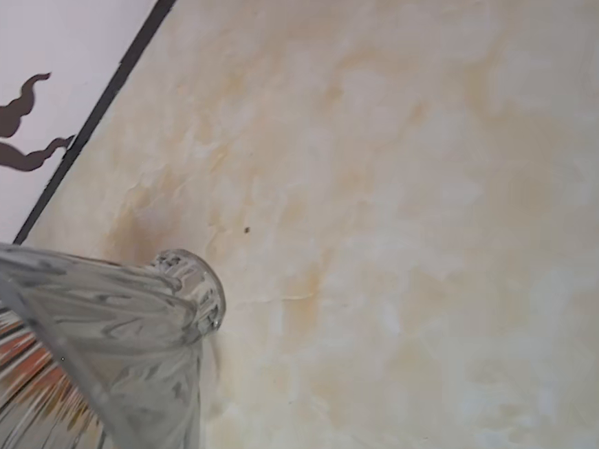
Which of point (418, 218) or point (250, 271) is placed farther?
point (250, 271)

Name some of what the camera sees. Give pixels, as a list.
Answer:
- dripper (25, 381)

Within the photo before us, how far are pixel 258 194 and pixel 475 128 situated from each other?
14.8cm

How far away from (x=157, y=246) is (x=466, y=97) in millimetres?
271

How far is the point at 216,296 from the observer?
0.38m

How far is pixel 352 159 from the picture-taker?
1.073 ft

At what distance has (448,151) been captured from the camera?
29.9 cm

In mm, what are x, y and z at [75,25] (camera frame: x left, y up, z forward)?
(219, 185, 424)

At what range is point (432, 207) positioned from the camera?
0.30m

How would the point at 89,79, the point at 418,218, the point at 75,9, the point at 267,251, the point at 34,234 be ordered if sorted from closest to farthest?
1. the point at 418,218
2. the point at 267,251
3. the point at 75,9
4. the point at 89,79
5. the point at 34,234

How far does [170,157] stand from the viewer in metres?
0.41

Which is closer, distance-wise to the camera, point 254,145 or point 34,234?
point 254,145

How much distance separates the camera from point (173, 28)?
41.1 centimetres

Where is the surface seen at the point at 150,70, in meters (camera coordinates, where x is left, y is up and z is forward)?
(0.142, 0.138, 0.425)

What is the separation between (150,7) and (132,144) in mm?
130

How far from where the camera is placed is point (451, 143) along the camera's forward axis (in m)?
0.30

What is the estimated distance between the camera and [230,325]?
14.79 inches

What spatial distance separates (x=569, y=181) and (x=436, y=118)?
0.236 ft
